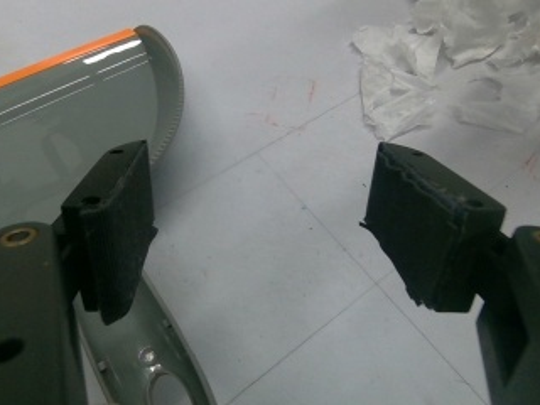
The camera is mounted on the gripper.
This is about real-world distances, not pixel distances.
Q: Measure how far point column 186, row 56 and point column 508, row 199 are from each other. No need to be exact. Say it as you would aloud.
A: twenty-one centimetres
Q: If I drew a straight line from point column 147, row 363 to point column 24, row 275, how long would it be? No need to be exact. Say it as you would aloud.
A: seven centimetres
Q: Point column 24, row 275 and point column 228, row 120: how much farther off is the second one? No need to be exact. Say it as you would aloud.
A: sixteen centimetres
Q: Of point column 186, row 56 and point column 508, row 199, which one is farther from the camera?
A: point column 186, row 56
Q: please estimate depth for point column 205, row 387
No need to be exact. Say it as you would aloud.
A: eleven centimetres
Q: Between point column 147, row 363 and point column 306, row 86, what's closest to the camera?
A: point column 147, row 363
Q: how far is it point column 205, row 387 to point column 228, row 120
No need to be exact. Say it as you would aloud.
A: fifteen centimetres
